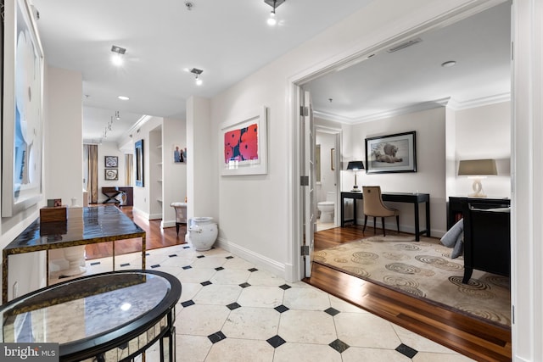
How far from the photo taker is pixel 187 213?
434 centimetres

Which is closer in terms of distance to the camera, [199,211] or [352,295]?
[352,295]

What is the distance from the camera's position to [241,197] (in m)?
3.36

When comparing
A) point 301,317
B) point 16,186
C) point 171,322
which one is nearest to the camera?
point 171,322

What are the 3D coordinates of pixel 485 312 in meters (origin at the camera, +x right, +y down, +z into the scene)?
(1.64, 1.01, 1.97)

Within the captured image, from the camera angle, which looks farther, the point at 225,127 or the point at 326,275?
the point at 225,127

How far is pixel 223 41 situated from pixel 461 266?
11.7 ft

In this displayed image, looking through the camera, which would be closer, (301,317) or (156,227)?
(301,317)

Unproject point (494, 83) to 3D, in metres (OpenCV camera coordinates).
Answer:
(3.15, -1.38, 3.63)

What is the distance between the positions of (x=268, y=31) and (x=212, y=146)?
2.10 m

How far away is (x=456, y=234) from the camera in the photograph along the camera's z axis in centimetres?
265

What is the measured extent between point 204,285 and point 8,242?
1639 mm

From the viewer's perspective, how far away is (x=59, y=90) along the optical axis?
2.92 m

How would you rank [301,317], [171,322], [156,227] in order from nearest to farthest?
1. [171,322]
2. [301,317]
3. [156,227]

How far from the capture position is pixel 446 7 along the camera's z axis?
1497 millimetres

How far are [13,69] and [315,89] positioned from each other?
132 inches

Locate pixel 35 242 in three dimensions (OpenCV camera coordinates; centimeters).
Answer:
(-105, 28, 114)

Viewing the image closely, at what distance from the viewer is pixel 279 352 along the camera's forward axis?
1555 mm

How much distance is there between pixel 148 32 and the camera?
2.24 m

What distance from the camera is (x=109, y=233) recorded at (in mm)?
1338

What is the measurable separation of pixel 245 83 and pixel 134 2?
5.05ft

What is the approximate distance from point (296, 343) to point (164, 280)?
1059 mm

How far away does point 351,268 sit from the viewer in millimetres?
2951
